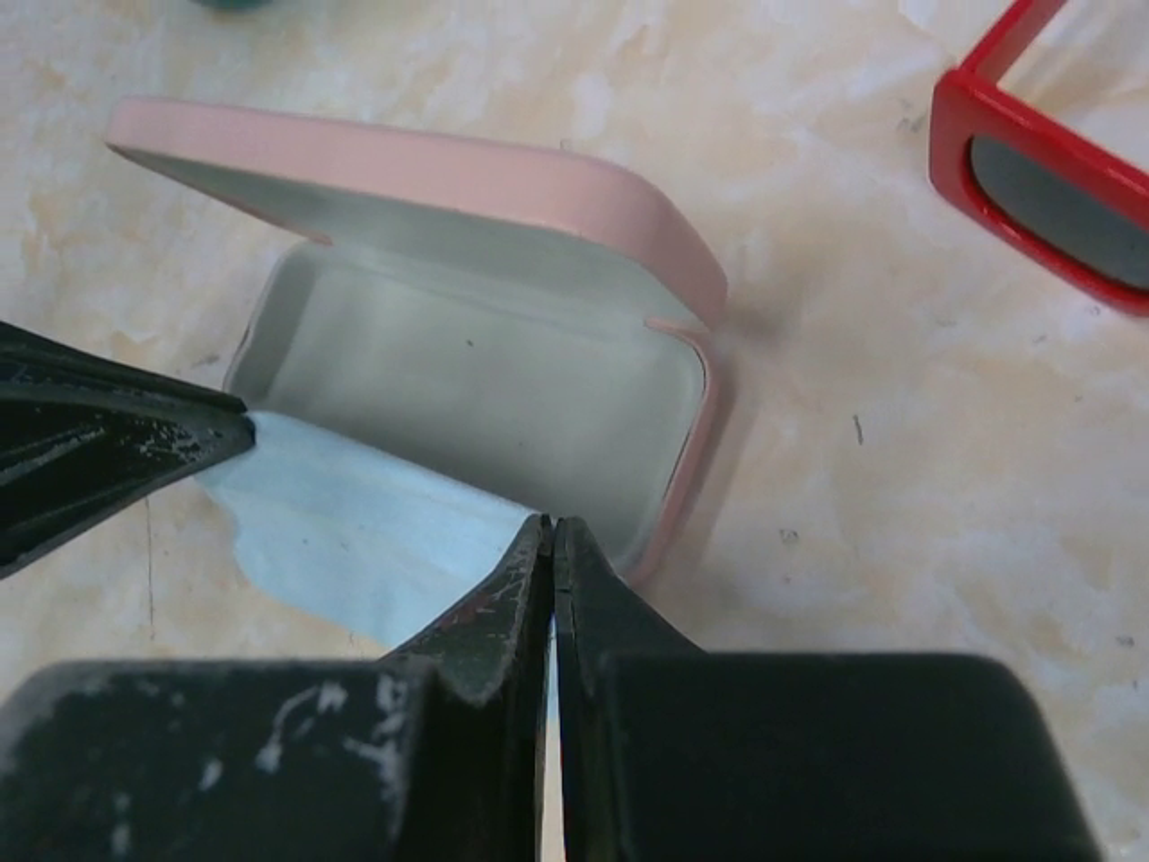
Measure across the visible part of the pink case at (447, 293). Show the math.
Physical size ≈ 16.9 cm
Endpoints: (107, 139), (712, 413)
Size in the image = √((712 - 107)² + (413 - 139)²) = 664 px
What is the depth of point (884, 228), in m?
0.178
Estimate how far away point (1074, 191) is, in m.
0.134
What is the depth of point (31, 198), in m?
0.350
